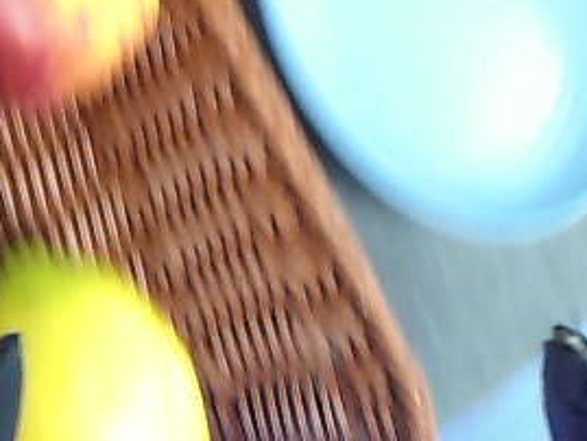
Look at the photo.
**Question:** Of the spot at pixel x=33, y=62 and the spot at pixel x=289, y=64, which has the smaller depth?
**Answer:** the spot at pixel x=33, y=62

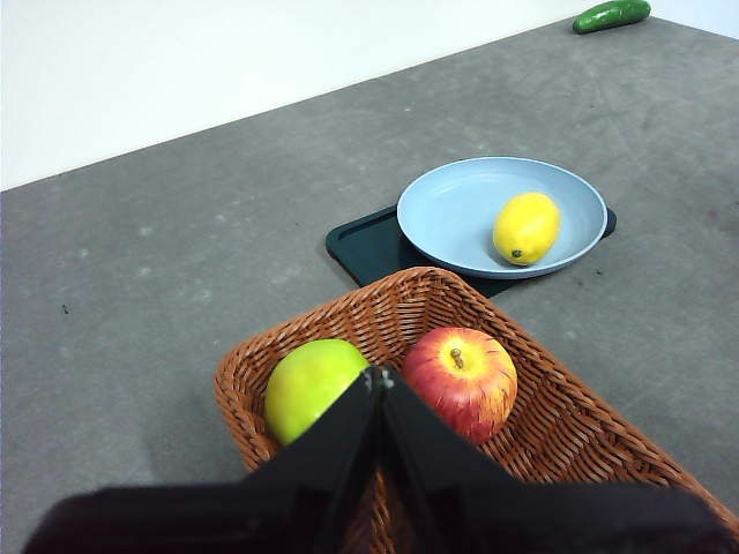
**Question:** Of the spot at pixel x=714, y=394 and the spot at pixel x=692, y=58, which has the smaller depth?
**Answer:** the spot at pixel x=714, y=394

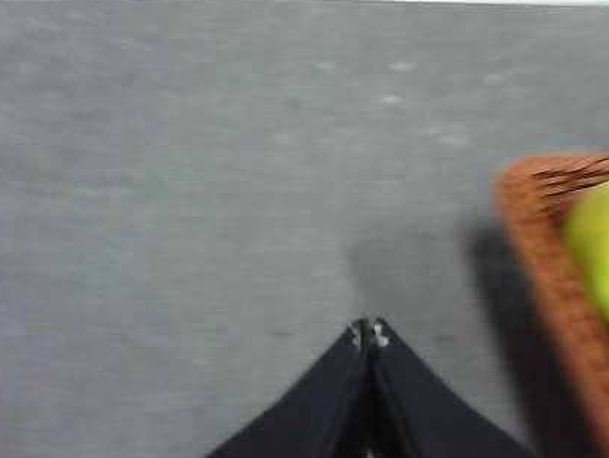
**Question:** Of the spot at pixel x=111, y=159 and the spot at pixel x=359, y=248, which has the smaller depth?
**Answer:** the spot at pixel x=359, y=248

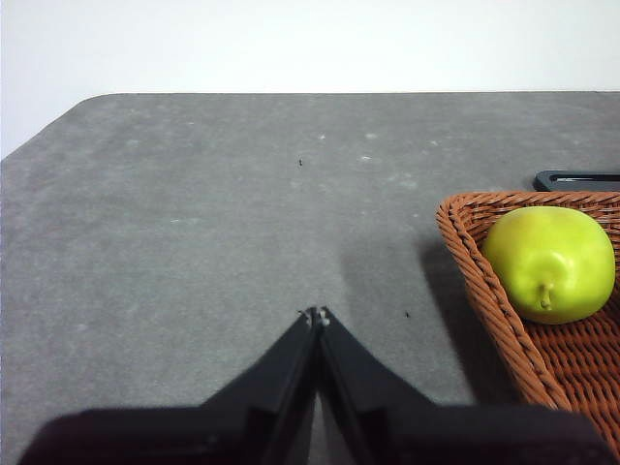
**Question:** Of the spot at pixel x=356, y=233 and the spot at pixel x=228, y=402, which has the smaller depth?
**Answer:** the spot at pixel x=228, y=402

